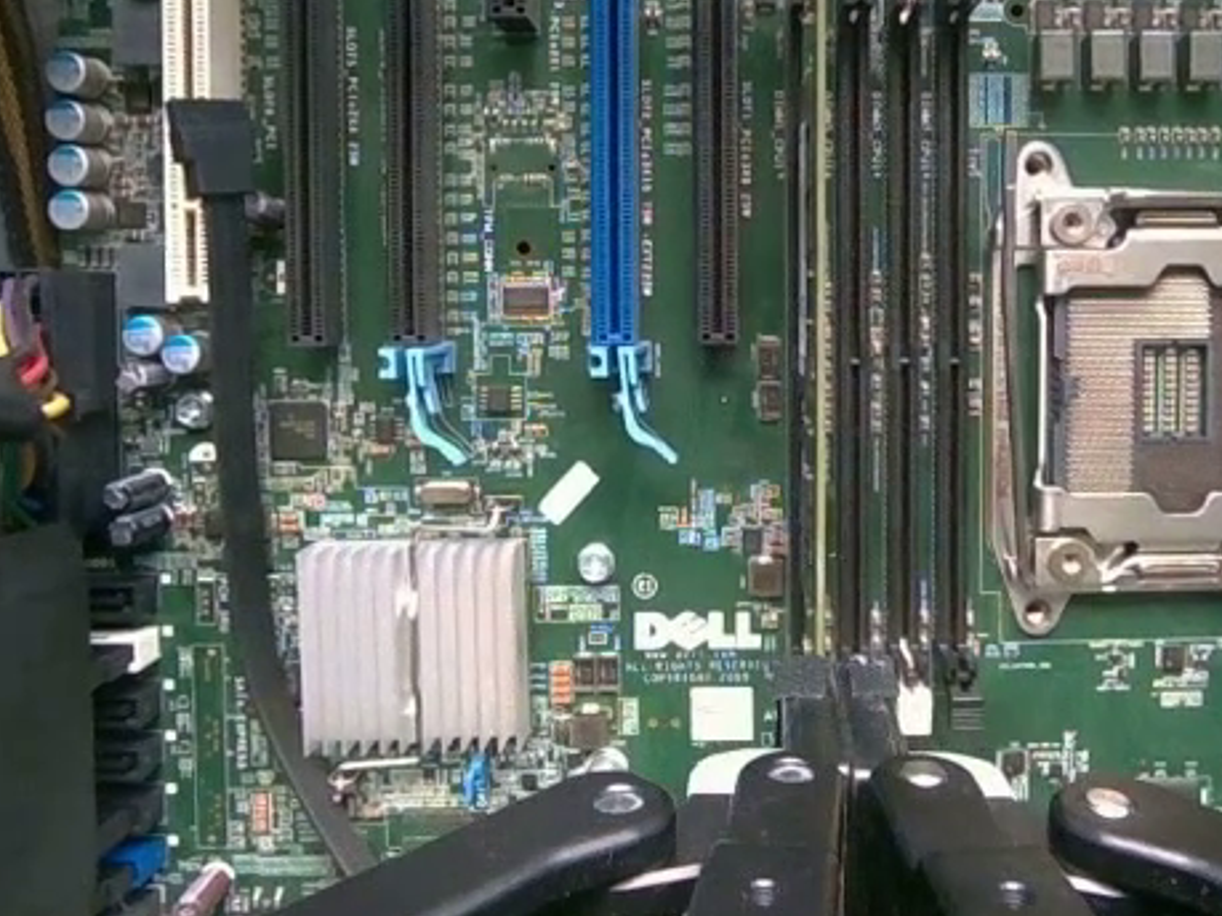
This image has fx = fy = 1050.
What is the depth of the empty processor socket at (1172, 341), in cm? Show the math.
Physical size ≈ 8.4 cm
Opposite edges: (1172, 190), (1172, 592)
Apparent size = 592 − 190 = 402 px
Depth = focal length × physical size ÷ apparent size = 1050 × 8.4 ÷ 402 = 21.9 cm
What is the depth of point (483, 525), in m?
0.218
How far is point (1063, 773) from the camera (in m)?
0.225
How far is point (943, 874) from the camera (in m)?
0.087
